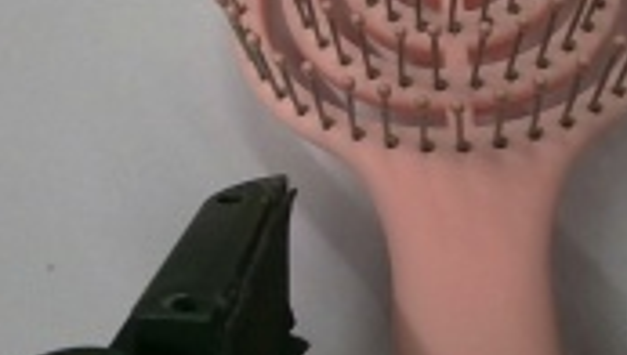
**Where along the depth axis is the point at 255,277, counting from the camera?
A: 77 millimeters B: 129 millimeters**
A

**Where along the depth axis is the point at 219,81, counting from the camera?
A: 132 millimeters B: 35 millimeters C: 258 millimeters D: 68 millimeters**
A

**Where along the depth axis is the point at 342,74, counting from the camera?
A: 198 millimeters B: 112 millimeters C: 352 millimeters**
B

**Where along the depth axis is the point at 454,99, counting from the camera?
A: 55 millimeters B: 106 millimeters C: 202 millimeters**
B

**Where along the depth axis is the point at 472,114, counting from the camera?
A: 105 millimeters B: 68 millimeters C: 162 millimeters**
A

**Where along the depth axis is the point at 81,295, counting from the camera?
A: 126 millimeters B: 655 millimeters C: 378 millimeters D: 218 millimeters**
A

